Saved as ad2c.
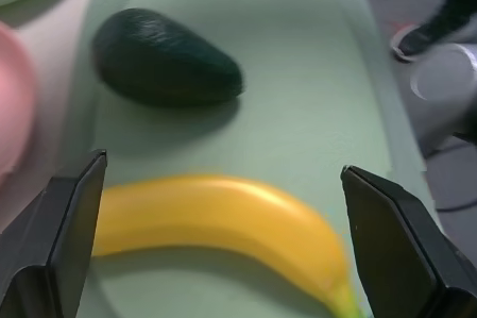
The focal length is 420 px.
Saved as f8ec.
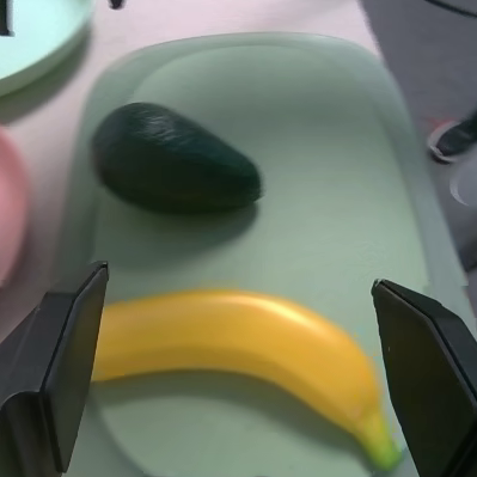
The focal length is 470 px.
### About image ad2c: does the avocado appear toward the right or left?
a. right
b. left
b. left

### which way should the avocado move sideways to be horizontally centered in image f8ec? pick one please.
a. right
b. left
a. right

